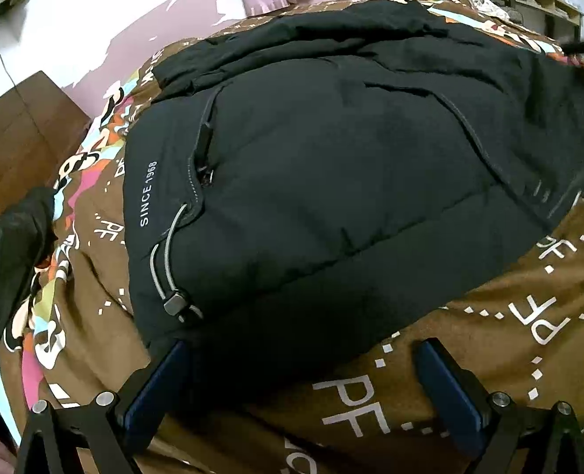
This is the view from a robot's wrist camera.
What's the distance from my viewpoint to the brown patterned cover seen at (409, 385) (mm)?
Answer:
84
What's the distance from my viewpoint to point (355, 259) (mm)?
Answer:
101
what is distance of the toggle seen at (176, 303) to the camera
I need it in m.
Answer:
0.101
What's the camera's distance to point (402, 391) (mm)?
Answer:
84
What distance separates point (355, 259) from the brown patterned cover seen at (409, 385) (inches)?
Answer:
2.1
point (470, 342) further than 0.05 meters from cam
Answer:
yes
